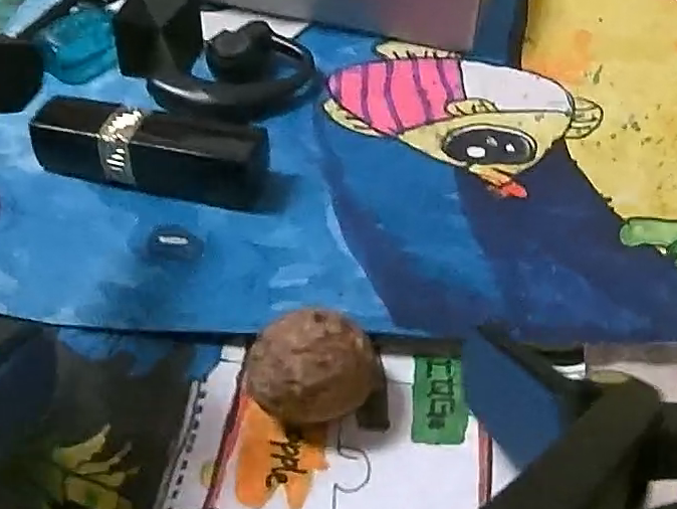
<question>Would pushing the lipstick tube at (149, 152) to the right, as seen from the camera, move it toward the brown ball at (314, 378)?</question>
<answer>yes</answer>
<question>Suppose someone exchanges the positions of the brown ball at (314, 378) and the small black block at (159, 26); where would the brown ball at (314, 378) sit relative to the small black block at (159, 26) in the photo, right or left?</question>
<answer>left</answer>
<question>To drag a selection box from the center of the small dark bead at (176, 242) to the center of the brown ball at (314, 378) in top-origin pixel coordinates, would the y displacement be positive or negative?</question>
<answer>positive</answer>
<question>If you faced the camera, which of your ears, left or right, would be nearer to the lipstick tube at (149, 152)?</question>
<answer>right</answer>
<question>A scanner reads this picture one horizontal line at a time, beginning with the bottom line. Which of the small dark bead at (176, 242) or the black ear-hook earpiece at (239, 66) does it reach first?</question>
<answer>the small dark bead</answer>
